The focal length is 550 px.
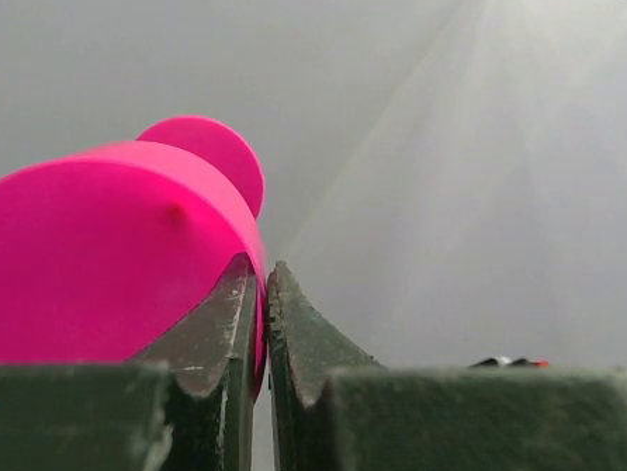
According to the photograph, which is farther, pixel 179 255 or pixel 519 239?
pixel 519 239

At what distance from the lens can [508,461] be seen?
32 millimetres

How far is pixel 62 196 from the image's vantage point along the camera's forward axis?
0.442ft

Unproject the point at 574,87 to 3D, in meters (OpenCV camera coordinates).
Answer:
(0.368, -0.209, 0.793)

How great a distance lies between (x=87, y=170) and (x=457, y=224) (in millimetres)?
778

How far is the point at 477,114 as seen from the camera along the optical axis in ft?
2.851

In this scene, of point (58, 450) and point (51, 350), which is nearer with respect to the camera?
point (58, 450)

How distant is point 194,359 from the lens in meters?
0.081

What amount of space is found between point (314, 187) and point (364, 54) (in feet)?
0.796

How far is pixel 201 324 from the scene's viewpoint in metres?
0.096

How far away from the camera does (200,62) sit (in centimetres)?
66.0

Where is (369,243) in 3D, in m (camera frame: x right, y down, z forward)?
(0.092, 0.013, 0.946)

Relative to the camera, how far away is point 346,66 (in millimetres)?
850

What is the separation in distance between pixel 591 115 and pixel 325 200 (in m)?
0.439

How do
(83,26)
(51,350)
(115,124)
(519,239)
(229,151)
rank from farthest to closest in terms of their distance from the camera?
(519,239)
(115,124)
(83,26)
(229,151)
(51,350)

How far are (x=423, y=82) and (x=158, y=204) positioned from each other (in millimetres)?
862

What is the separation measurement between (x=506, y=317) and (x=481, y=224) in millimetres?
138

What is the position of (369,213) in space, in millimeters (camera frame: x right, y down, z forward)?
(93, -40, 953)

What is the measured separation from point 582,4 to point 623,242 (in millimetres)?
348

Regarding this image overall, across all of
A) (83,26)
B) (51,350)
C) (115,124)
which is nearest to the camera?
(51,350)

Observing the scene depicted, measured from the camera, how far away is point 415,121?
93.0cm

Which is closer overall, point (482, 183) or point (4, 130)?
point (4, 130)

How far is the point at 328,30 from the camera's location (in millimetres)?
780
